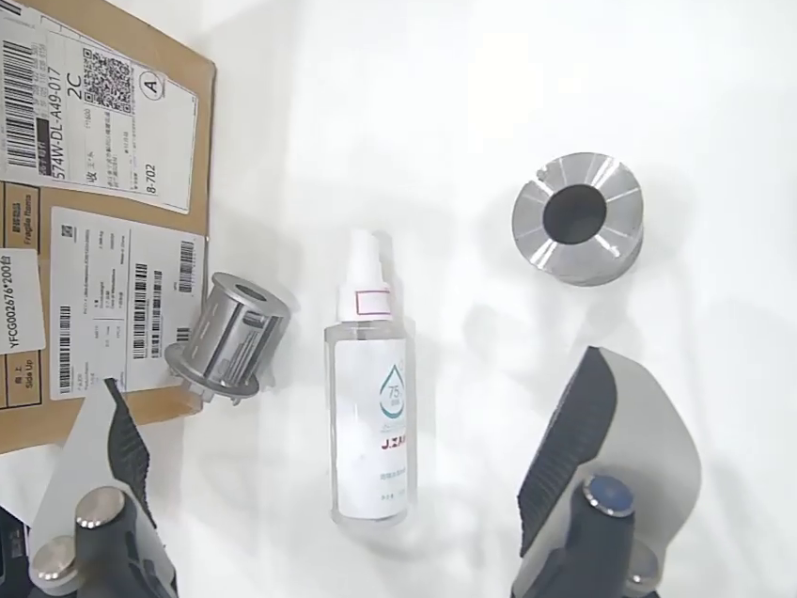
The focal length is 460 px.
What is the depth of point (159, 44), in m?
0.278
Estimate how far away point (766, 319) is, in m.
0.160
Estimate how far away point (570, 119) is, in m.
0.193
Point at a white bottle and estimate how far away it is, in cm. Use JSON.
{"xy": [367, 345], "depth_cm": 21.1}
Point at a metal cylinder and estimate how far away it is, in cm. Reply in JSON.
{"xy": [576, 221], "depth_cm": 15.4}
